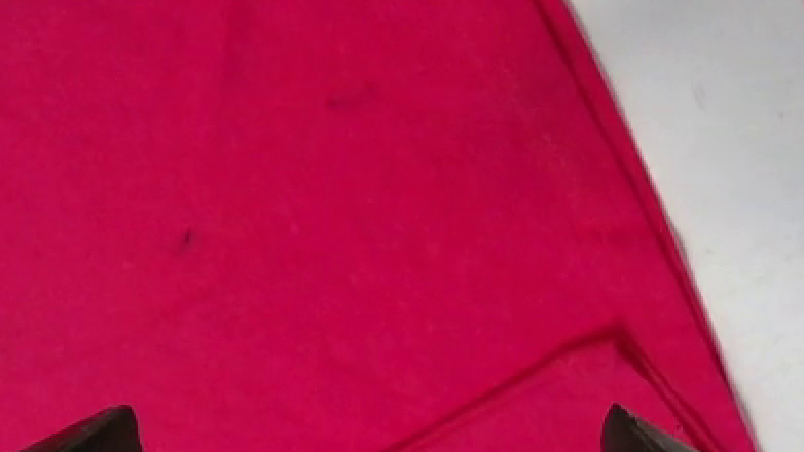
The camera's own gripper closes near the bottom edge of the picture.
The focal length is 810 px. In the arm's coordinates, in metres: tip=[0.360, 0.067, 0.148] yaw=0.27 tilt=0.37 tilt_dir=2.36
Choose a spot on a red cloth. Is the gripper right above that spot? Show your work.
Red cloth: at (270, 171)
Spot straight below the gripper: (463, 171)
Gap right in the picture ≈ -0.065 m
Gap up in the picture ≈ -0.004 m
Picture right, in the arm's axes = (cos(yaw), sin(yaw)) = (cos(0.27), sin(0.27)) = (0.964, 0.267)
Picture up, in the arm's axes = (-sin(yaw), cos(yaw)) = (-0.267, 0.964)
Move = gap right × picture right + gap up × picture up = -0.065 × (0.964, 0.267) + (-0.004) × (-0.267, 0.964) = (-0.062, -0.021) m
New position = tip + move = (0.360, 0.067) + (-0.062, -0.021) = (0.298, 0.046) m
Length of the move = √((-0.062)² + (-0.021)²) = 0.065 m
Lined up (within 0.02 m)? 0.065 ≥ 0.02, so no
